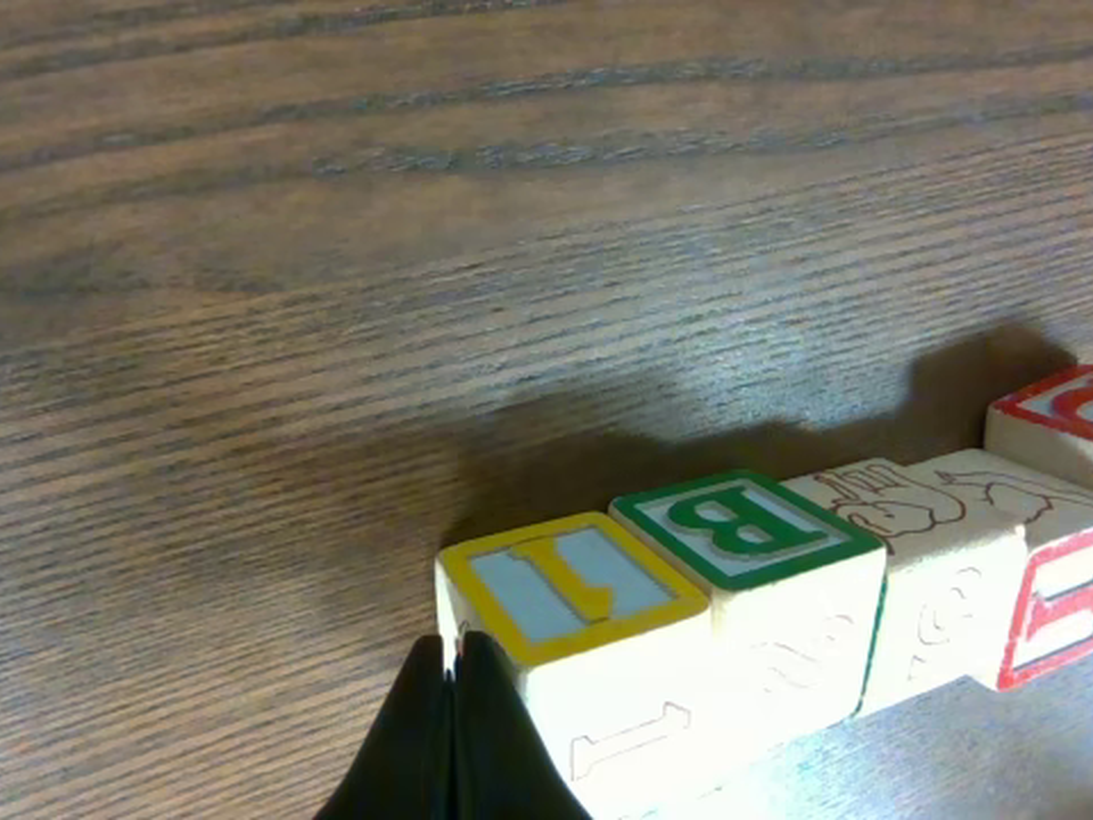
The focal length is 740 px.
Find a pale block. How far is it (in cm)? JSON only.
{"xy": [1078, 520], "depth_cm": 12.6}
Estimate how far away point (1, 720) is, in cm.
9.9
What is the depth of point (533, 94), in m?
0.098
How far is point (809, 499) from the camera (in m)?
0.128
